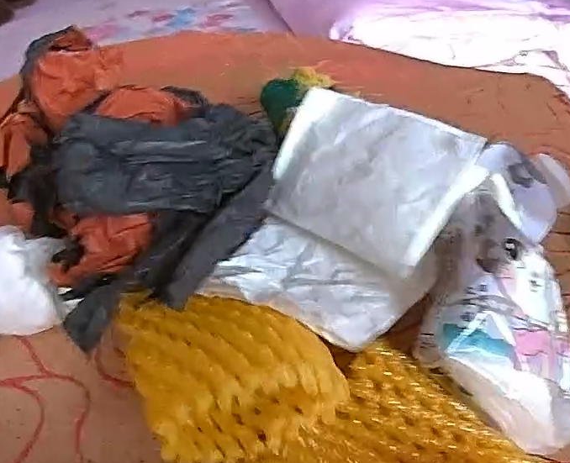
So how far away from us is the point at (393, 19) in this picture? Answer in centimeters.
65.7
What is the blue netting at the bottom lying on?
The netting at the bottom is yellow, not blue, and it lies on a brownish-orange surface with red lines.
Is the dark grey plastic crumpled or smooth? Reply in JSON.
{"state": "crumpled"}
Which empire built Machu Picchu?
The Inca Empire
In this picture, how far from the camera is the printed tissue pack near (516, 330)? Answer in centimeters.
11.4
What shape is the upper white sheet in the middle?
It is roughly square, with fairly straight edges.
